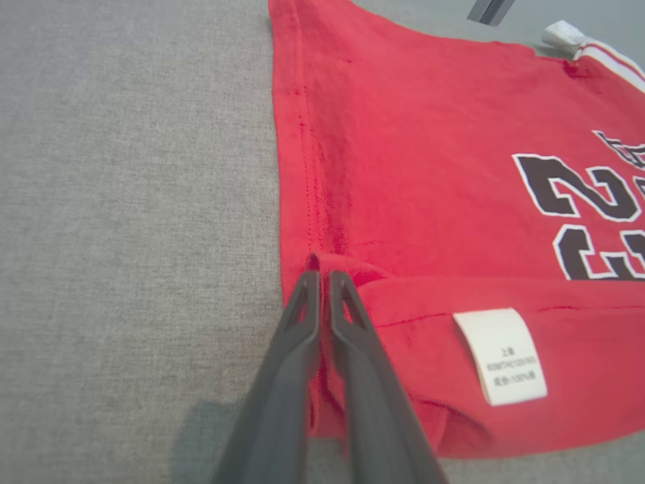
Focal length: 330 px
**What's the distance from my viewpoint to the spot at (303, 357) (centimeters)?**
Along the camera's viewing axis, the spot at (303, 357) is 7.2 centimeters out.

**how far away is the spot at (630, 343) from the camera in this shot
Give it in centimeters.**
The depth of the spot at (630, 343) is 13.5 centimeters.

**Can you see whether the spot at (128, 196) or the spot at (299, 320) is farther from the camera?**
Of the spot at (128, 196) and the spot at (299, 320), the more remote from the camera is the spot at (128, 196).

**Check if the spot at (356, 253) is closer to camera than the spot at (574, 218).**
Yep.

